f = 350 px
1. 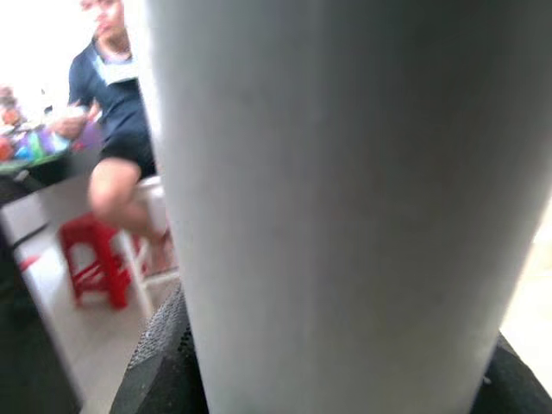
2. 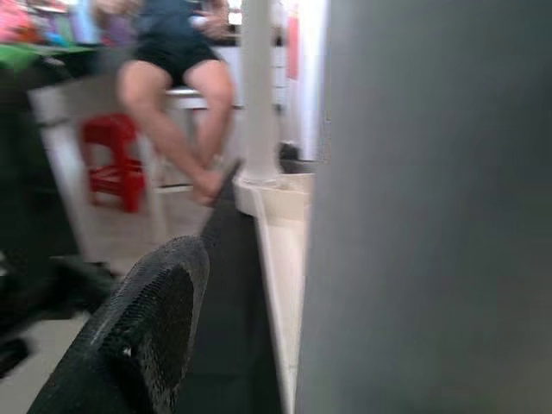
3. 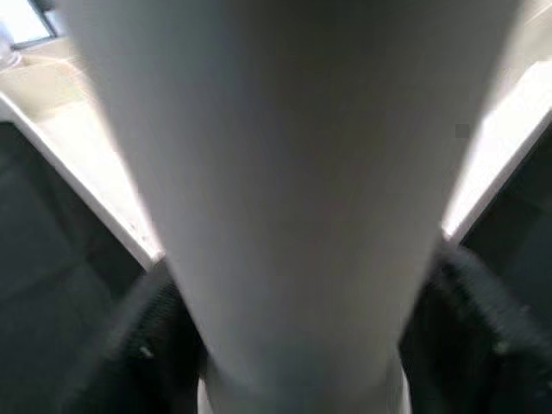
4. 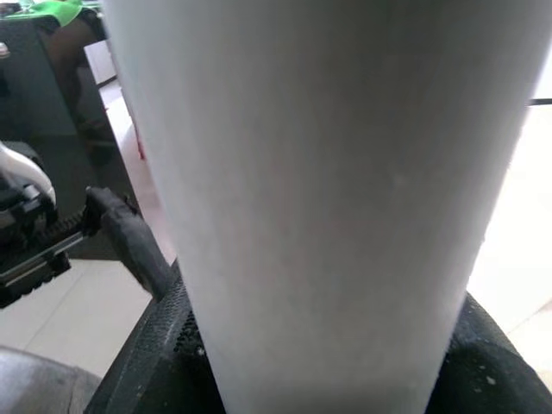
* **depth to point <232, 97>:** 39 millimetres
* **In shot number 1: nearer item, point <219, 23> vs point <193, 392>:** point <219, 23>
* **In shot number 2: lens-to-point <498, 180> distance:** 63 millimetres
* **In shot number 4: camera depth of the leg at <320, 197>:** 43 millimetres
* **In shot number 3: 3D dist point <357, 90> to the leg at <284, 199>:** 16 millimetres
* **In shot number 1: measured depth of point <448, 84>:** 37 millimetres
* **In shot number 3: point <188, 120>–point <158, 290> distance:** 36 millimetres
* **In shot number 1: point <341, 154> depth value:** 39 millimetres
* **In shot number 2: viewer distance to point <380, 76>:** 69 millimetres
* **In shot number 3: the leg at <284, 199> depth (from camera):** 46 millimetres
